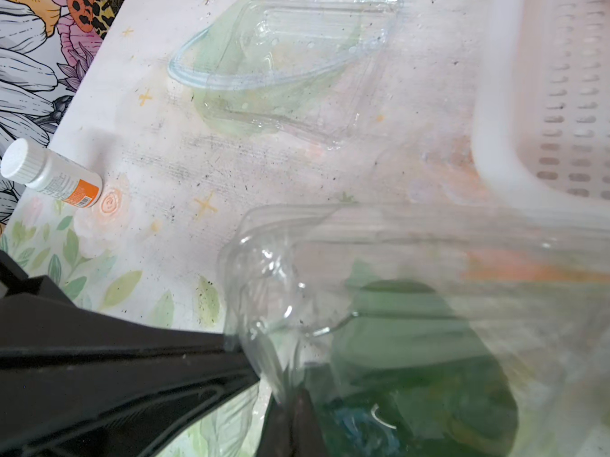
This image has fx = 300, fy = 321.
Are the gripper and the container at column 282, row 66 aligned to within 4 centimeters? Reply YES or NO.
NO.
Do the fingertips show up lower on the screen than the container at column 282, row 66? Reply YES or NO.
YES.
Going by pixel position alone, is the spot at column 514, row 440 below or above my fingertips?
The spot at column 514, row 440 appears below the fingertips in the photo.
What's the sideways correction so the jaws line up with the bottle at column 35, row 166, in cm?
I'd say 24.8 centimeters left.
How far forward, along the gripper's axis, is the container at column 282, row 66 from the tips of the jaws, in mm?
280 millimeters ahead.
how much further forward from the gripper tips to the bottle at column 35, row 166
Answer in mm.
About 225 millimeters, forward only.
